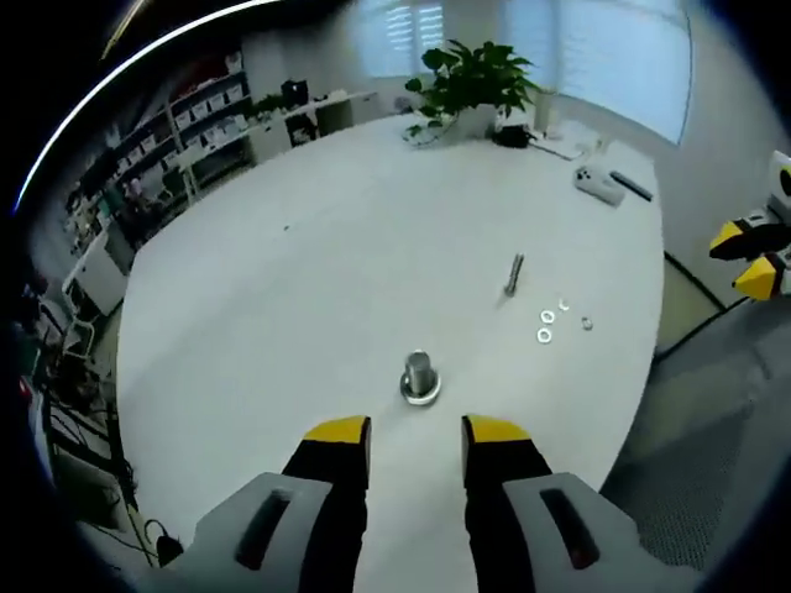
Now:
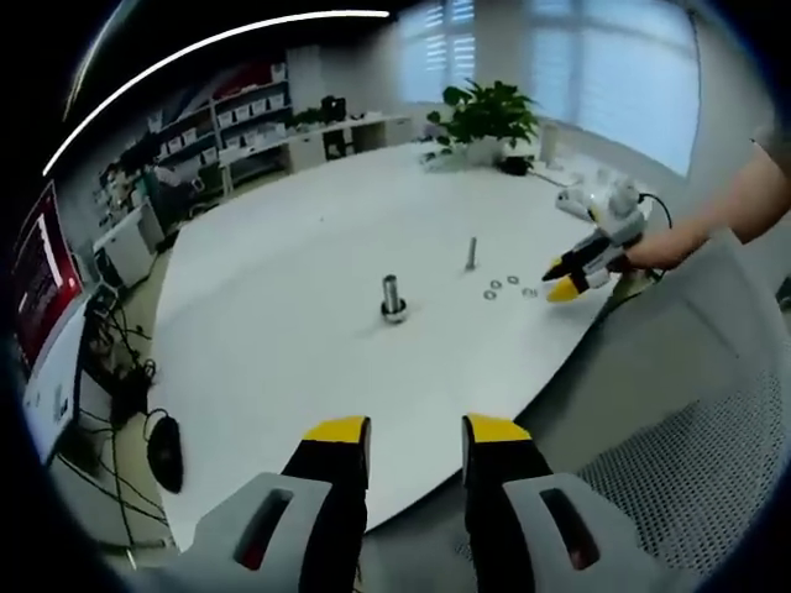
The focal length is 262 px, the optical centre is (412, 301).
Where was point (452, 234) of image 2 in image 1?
[471, 237]
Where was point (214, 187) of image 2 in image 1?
[179, 192]
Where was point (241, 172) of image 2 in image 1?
[205, 172]
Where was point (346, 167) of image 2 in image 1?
[317, 151]
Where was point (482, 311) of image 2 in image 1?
[541, 366]
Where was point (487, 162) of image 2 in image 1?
[480, 134]
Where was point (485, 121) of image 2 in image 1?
[480, 86]
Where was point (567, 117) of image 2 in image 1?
[550, 82]
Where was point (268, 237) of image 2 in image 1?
[224, 264]
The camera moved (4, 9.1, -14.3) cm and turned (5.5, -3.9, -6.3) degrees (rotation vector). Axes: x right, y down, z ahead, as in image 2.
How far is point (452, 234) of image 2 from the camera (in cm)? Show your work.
In image 1: (471, 237)
Lens distortion: small
Corrected for the turn = (471, 237) rotated by (-5.5, 3.9, 6.3) degrees = (494, 270)
Disparity in x = 494 − 452 = 42 px
Pixels from centre = 494 − 412 = 82 px
Depth = (focal length × move right − pixels from centre × move ahead) / disparity = (262 × 4 − 82 × (-14.3)) / 42 = (1048 − (-1172.6)) / 42 = 2220.6 / 42 = 52.9 cm
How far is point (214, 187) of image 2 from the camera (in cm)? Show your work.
In image 1: (179, 192)
Lens distortion: too large to triangulate
Depth ≈ 338.2 cm
